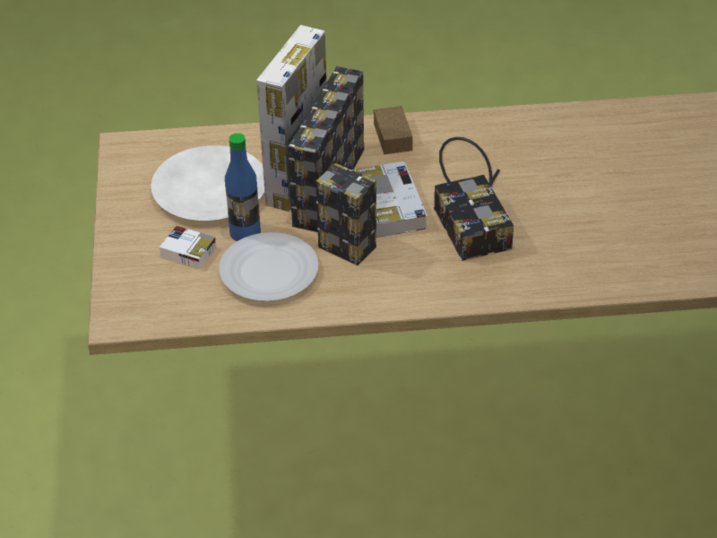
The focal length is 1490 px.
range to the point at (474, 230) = 2.8m
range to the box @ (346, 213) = 2.7m
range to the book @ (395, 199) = 2.9m
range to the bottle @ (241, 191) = 2.8m
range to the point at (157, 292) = 2.8m
